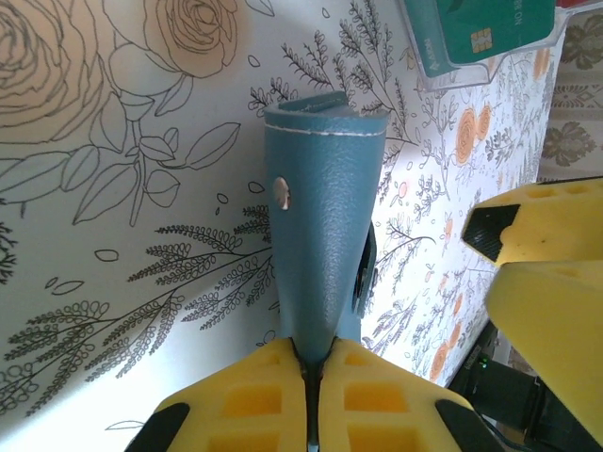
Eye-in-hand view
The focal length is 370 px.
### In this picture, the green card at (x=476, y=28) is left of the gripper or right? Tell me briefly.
Hmm, right.

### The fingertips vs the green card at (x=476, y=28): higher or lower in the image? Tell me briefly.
The fingertips are lower in the image.

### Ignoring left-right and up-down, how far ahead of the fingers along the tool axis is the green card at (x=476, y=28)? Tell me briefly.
Looks like 0.114 m.

